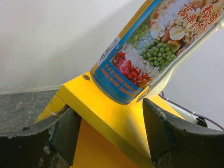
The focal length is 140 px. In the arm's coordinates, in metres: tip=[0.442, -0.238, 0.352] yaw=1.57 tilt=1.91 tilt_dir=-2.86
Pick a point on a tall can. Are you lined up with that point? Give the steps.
Tall can: at (154, 45)
Going straight down, the gripper lands at: (112, 101)
Error right in the image ≈ -0.007 m (measured parallel to the ground, though from here the point appears right of the landing spot)
Error up in the image ≈ -0.005 m (measured parallel to the ground, though from here the point appears above the landing spot)
Image right, in the arm's axes = (cos(yaw), sin(yaw)) = (cos(1.57), sin(1.57)) = (0.001, 1.000)
Image up, in the arm's axes = (-sin(yaw), cos(yaw)) = (-1.000, 0.001)
Move = error right × image right + error up × image up = -0.007 × (0.001, 1.000) + (-0.005) × (-1.000, 0.001) = (0.005, -0.007) m
Goal = tip + move = (0.442, -0.238) + (0.005, -0.007) = (0.447, -0.245) m
Distance to move = √(0.005² + (-0.007)²) = 0.009 m
Lined up (within 0.02 m)? 0.009 < 0.02, so yes
